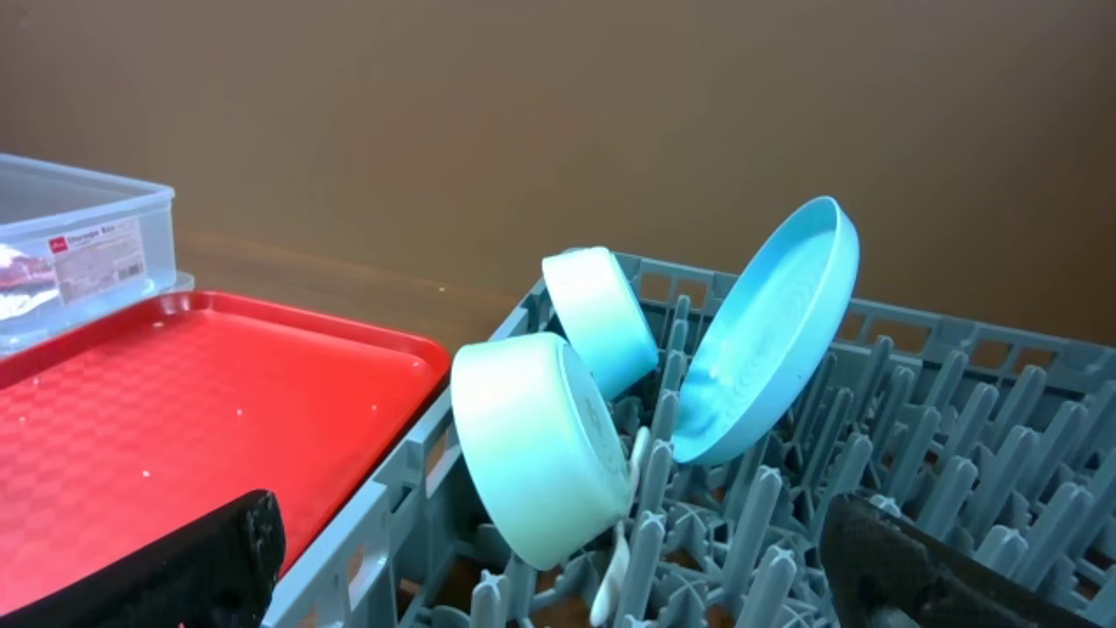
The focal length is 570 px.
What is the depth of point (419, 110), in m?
0.614
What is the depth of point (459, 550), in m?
0.315
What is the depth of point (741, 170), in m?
0.556
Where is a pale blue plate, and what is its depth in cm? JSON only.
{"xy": [785, 285], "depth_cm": 39.3}
